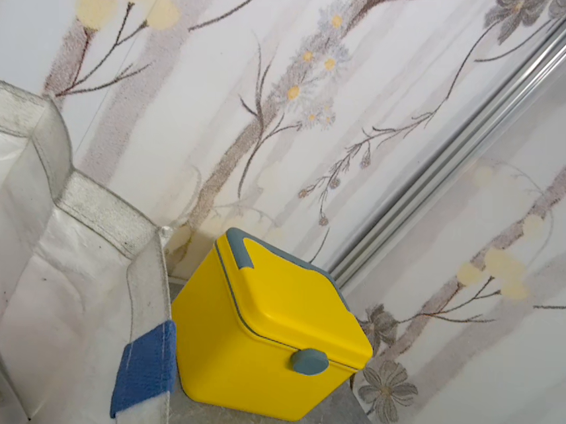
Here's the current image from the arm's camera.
Between the point at <47, 174> and the point at <83, 148>, which is further from where the shot was taken?
=> The point at <83, 148>, it's more distant.
i need the depth for the point at <504, 151>
I need it in millimetres.
=> Around 831 mm.
The point at <392, 120> is how far from the camera (millimetres)?
=> Looks like 760 mm.
Say whether the point at <418, 199> is located less than 600 mm from the camera that shot this. (yes/no)
=> no
